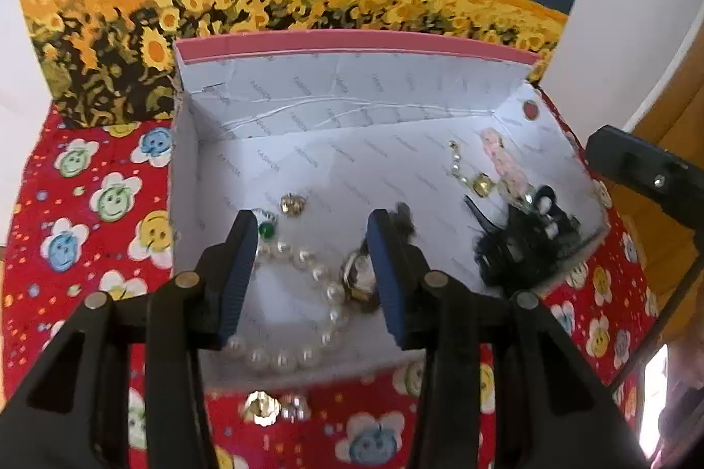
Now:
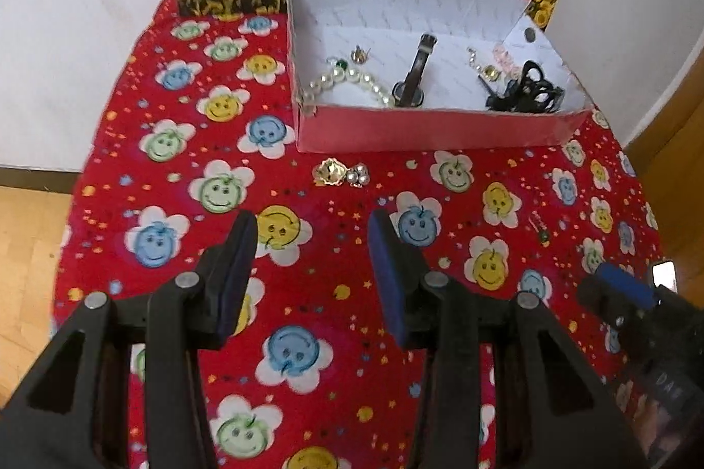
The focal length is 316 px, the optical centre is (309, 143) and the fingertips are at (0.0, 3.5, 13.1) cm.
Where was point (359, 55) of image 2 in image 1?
[293, 206]
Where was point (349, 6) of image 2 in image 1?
[278, 109]
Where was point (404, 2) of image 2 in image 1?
[360, 92]
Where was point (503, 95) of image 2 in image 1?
[499, 224]
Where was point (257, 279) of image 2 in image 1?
out of view
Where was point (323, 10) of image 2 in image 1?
[238, 119]
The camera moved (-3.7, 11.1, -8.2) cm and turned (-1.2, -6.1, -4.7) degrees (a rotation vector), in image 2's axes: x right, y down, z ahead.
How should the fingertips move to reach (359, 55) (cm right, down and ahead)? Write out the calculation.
Same point in image 1: (293, 206)
Lens distortion: small
Without the rotation = (293, 206) rotated by (1.2, 6.1, 4.7) degrees = (322, 199)
Disparity in y = 199 - 55 = 144 px
Pixels from centre = 199 - 143 = 56 px
Depth = (focal length * move down - pixels from centre * move ahead) / disparity = (316 * 11.1 - 56 * (-8.2)) / 144 = (3507.6 - (-459.2)) / 144 = 3966.8 / 144 = 27.5 cm
Right of the camera: about 4.5 cm
Down from the camera: about -7.9 cm
Offset = (right, down, depth) - fingertips = (4.5, -7.9, 27.5) - (0.0, 3.5, 13.1) = (4.5, -11.4, 14.4) cm
Between the fingers? no
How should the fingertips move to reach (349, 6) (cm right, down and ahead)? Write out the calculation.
Same point in image 1: (278, 109)
Lens distortion: too large to triangulate
Depth by eye: about 29.9 cm
Right of the camera: about 4.1 cm
Down from the camera: about -14.0 cm
Offset = (right, down, depth) - fingertips = (4.1, -14.0, 29.9) - (0.0, 3.5, 13.1) = (4.1, -17.5, 16.8) cm
Between the fingers? no
